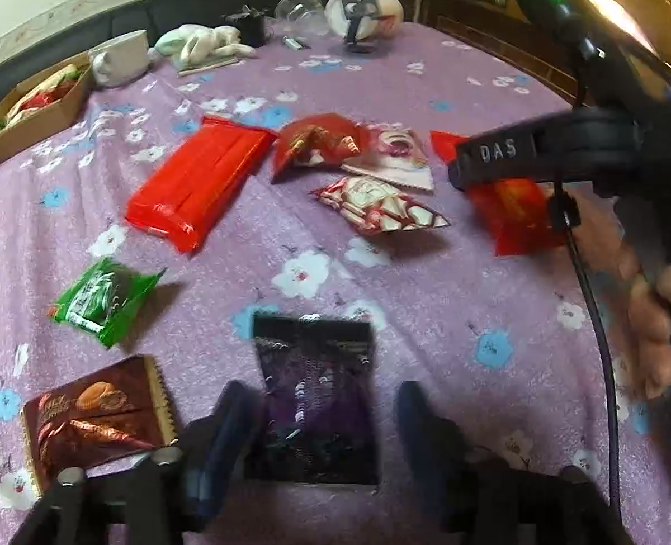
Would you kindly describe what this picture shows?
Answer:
Several colourful wrapped snacks are spread over a flowered purple cloth, with black gripper parts in the foreground, a hand and a black device at the right, and a white cup among other items in the background.
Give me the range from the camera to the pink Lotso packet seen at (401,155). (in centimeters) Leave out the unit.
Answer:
20.3
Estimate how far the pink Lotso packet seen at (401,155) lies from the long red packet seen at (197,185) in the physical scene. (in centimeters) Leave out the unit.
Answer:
12.2
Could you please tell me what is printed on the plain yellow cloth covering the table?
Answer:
The cloth is actually purple rather than plain yellow, and it has white and blue flowers on it.
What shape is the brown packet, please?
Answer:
The brown packet is roughly rectangular and flat.
